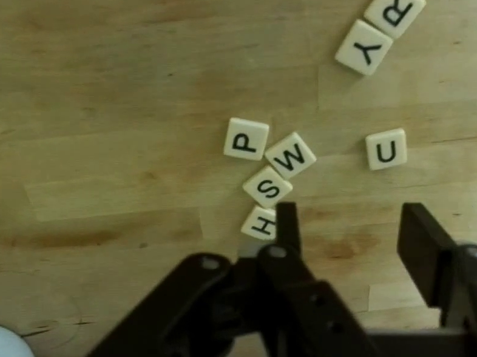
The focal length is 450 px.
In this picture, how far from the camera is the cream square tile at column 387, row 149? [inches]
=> Roughly 8.6 in
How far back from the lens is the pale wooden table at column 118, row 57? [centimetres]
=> Roughly 18.7 cm
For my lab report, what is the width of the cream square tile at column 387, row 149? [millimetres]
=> Roughly 19 mm
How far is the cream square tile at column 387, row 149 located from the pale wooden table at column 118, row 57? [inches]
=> Roughly 5.1 in
